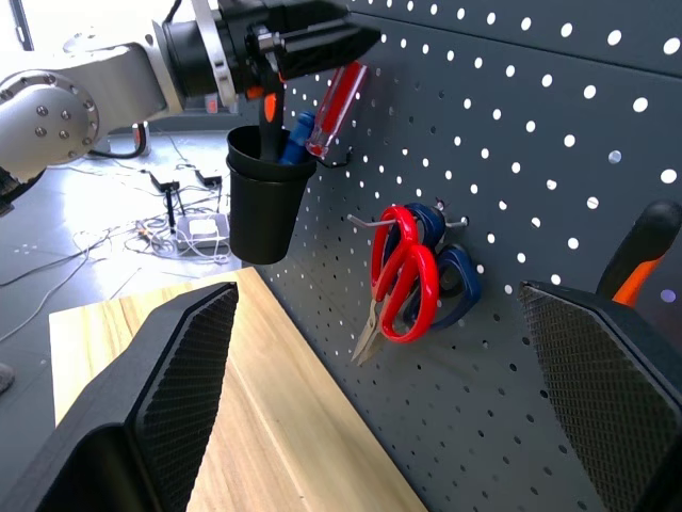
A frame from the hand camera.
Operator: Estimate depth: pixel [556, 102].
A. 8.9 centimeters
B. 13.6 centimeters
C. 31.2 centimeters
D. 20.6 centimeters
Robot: D
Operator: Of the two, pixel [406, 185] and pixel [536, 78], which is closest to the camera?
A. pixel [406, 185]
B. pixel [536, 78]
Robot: B
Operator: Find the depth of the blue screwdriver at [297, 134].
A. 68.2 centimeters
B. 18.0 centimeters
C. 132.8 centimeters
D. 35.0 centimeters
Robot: D
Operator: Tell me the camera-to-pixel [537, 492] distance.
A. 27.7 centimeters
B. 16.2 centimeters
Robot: A
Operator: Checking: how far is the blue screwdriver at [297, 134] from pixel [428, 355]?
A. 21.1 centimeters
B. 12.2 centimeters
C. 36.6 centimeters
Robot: A
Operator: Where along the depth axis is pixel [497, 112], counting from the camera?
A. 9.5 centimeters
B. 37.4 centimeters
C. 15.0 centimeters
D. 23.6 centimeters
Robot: D
